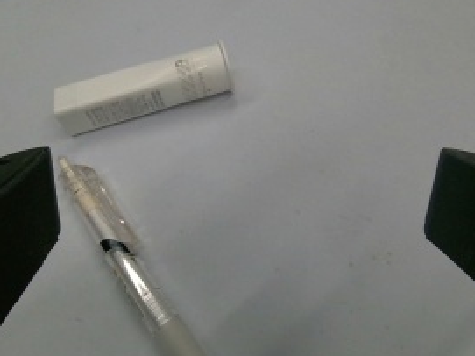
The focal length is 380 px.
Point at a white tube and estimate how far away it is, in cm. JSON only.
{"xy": [146, 90], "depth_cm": 18.5}
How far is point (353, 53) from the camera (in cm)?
20.8
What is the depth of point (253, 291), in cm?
14.6
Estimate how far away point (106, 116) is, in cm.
19.2
